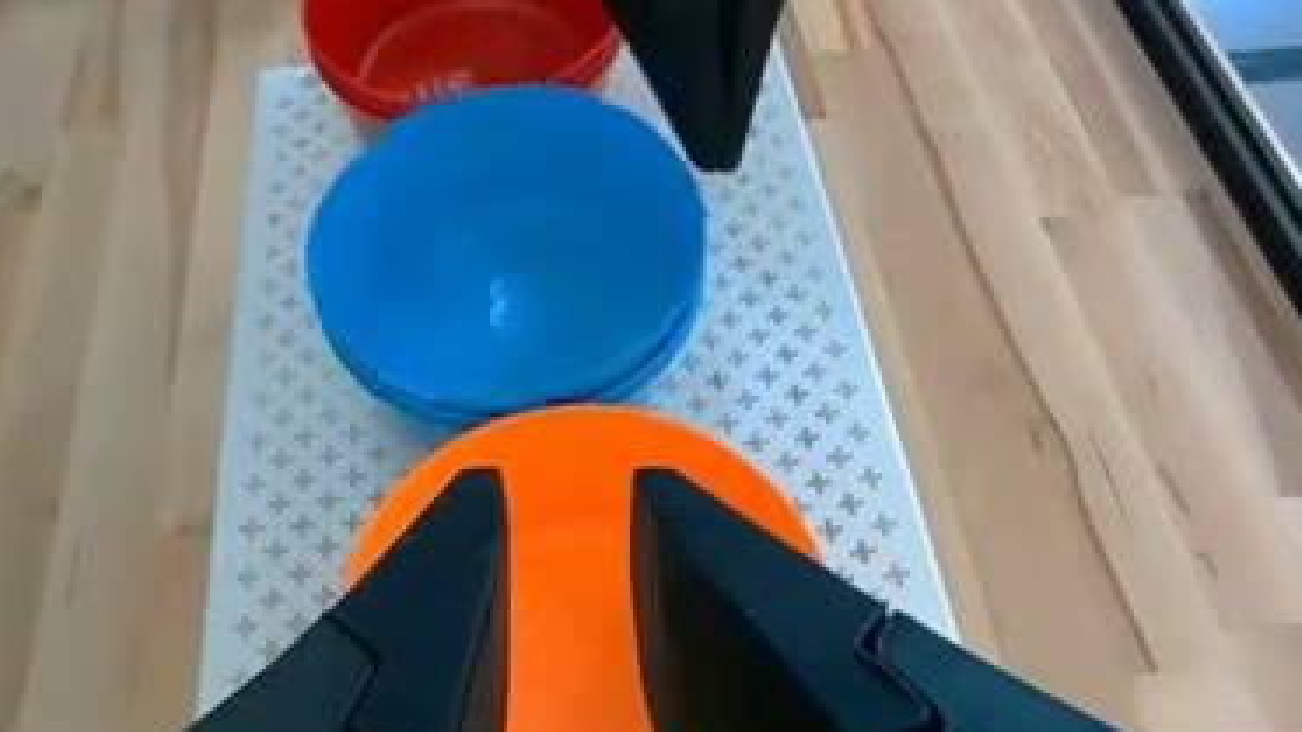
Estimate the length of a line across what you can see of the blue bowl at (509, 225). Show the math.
True size ≈ 12.5 cm
Edge pixels: (309, 285), (706, 215)
Apparent size = sqrt((706 - 309)^2 + (285 - 215)^2) = 403 px
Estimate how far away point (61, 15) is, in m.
0.735
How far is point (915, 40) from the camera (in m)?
0.655
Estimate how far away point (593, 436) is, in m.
0.302
